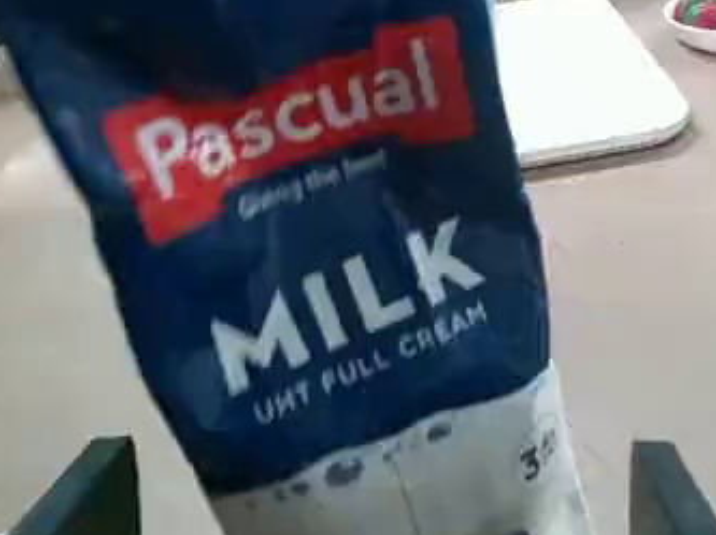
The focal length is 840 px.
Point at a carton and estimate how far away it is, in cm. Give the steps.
Position in the image: (338, 280)
Opposite edges: (132, 345), (540, 241)
Size in the image = √((540 - 132)² + (345 - 241)²) = 421 px
Real size ≈ 6.7 cm
Depth = focal length × real size / size in the image = 840 × 6.7 / 421 = 13.4 cm
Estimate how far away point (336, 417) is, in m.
0.134
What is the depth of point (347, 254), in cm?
12.9
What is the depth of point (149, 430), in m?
0.329
